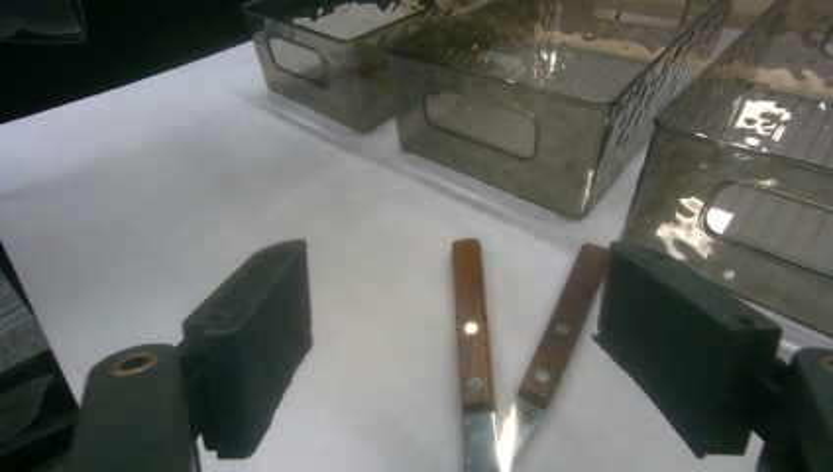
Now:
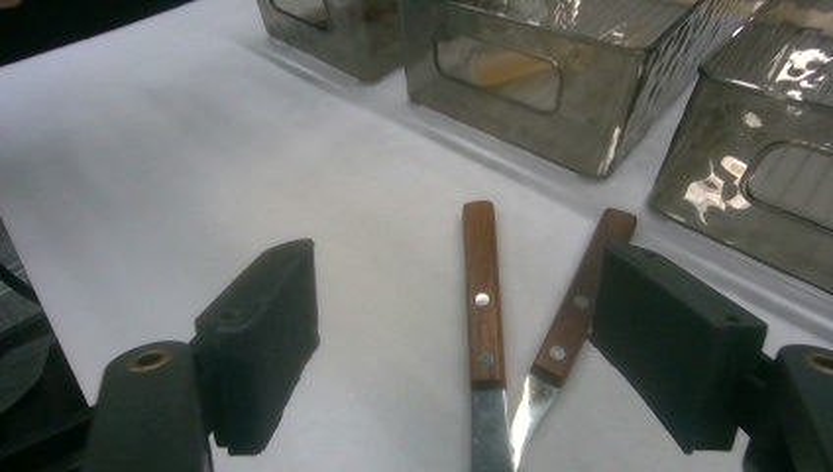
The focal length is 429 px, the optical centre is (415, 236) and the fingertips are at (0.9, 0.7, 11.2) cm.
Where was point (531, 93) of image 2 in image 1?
[511, 141]
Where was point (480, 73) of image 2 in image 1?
[465, 124]
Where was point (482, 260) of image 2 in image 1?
[471, 293]
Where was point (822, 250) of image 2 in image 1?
[778, 279]
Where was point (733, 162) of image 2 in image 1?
[691, 200]
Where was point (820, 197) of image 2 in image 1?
[774, 231]
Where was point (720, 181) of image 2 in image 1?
[682, 218]
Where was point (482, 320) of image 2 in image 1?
[471, 347]
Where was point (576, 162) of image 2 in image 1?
[555, 202]
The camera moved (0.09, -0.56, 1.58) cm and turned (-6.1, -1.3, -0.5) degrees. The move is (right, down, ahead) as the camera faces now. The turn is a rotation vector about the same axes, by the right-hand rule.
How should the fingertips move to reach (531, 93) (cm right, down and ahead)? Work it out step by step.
In image 1: (511, 141)
Lens distortion: small
With the camera's turn undone = (511, 141) rotated by (6.1, 1.3, 0.5) degrees = (525, 92)
Disparity in x = 525 − 531 = -6 px, too small to triangulate
Depth by eye ≈ 28.0 cm
Right of the camera = (x − centre x) × depth / focal length = (531 − 415) × 28.0 / 429 = 7.6 cm
Down from the camera = (y − centre y) × depth / focal length = (93 − 236) × 28.0 / 429 = -9.3 cm
Offset = (right, down, depth) − fingertips = (7.6, -9.3, 28.0) − (0.9, 0.7, 11.2) = (6.7, -10.0, 16.8) cm
Would closing now pinch that exact spot? no
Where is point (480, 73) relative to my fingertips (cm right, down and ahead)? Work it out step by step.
In image 1: (465, 124)
Lens distortion: small
With the camera's turn undone = (465, 124) rotated by (6.1, 1.3, 0.5) degrees = (478, 74)
Disparity in x = 478 − 480 = -2 px, too small to triangulate
Depth by eye ≈ 28.7 cm
Right of the camera = (x − centre x) × depth / focal length = (480 − 415) × 28.7 / 429 = 4.3 cm
Down from the camera = (y − centre y) × depth / focal length = (73 − 236) × 28.7 / 429 = -10.9 cm
Offset = (right, down, depth) − fingertips = (4.3, -10.9, 28.7) − (0.9, 0.7, 11.2) = (3.4, -11.6, 17.5) cm
Would closing now pinch that exact spot? no
